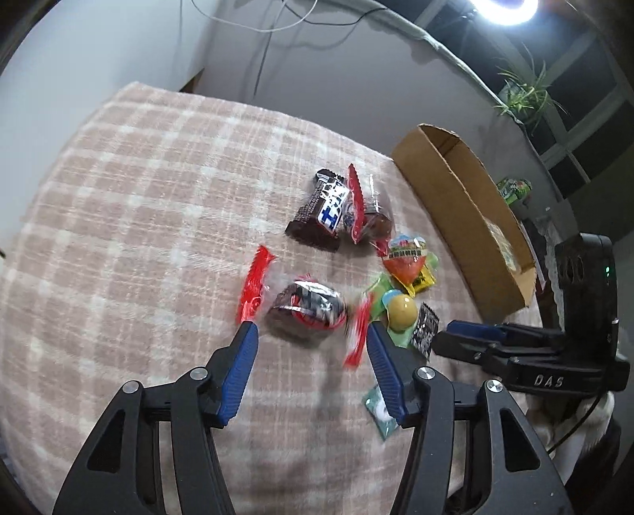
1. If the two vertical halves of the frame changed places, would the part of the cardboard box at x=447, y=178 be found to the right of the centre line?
no
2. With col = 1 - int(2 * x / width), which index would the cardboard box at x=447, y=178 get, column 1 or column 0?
column 0
